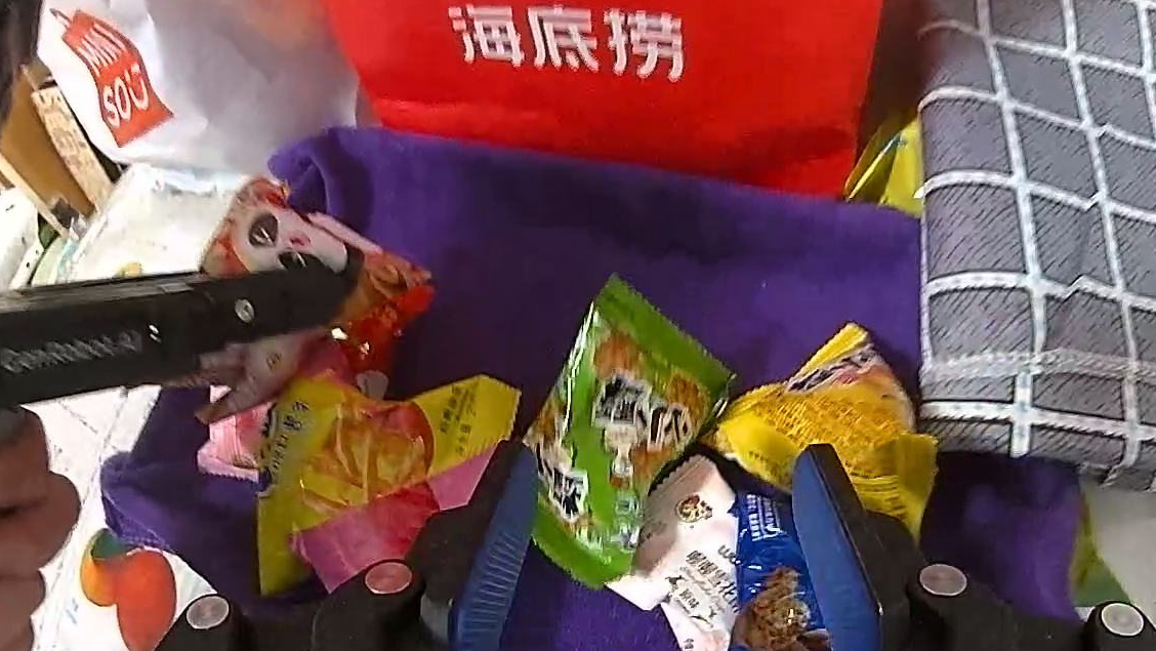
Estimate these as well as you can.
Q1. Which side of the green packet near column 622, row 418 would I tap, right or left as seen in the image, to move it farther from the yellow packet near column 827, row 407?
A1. Right.

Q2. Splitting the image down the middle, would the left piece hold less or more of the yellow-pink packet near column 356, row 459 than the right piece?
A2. More.

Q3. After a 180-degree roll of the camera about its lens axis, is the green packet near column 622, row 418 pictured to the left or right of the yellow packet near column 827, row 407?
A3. Right.

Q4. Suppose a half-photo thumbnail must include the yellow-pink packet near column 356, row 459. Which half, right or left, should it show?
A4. Left.

